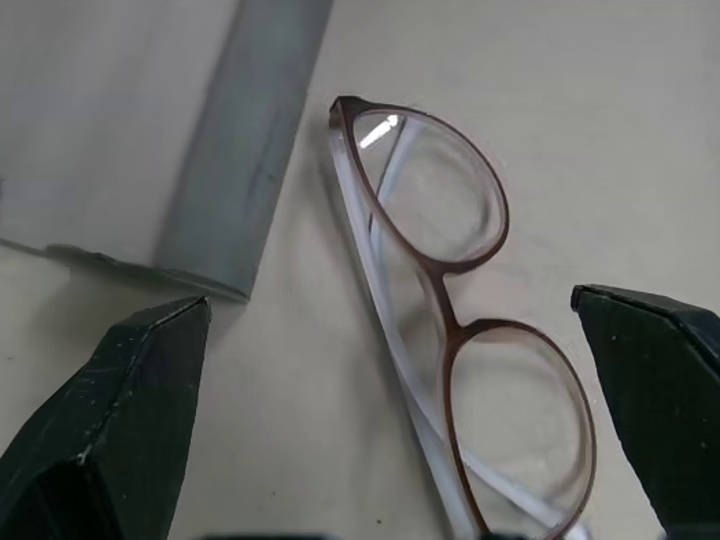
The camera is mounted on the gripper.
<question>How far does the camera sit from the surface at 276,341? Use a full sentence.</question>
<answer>The camera is separated from the surface at 276,341 by 15.3 cm.</answer>
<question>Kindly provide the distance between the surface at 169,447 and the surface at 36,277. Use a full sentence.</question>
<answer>The surface at 169,447 and the surface at 36,277 sit about 10.9 cm from each other.</answer>
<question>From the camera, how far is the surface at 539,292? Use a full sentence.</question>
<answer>The camera's distance to the surface at 539,292 comes out to 15.3 cm.</answer>
